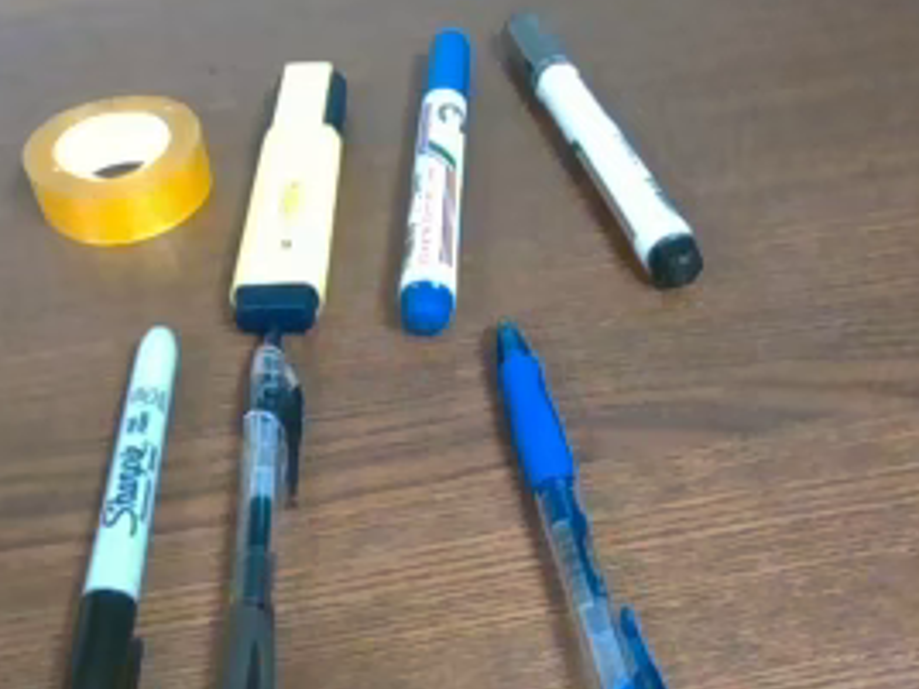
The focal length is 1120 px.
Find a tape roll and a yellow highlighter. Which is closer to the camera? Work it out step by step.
Tape roll: at (121, 176), depth: about 34.0 cm
Yellow highlighter: at (279, 286), depth: about 30.9 cm
Comparison: 30.9 < 34.0
Closer to the camera: yellow highlighter
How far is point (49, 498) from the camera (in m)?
0.280
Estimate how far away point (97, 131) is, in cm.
36.0
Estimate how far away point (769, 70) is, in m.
0.391
